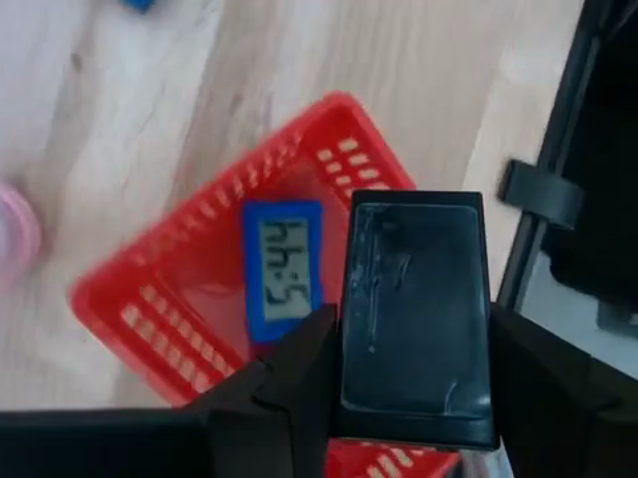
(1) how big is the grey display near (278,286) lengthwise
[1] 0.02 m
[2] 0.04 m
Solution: [2] 0.04 m
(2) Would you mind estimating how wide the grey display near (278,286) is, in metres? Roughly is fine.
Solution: 0.02 m
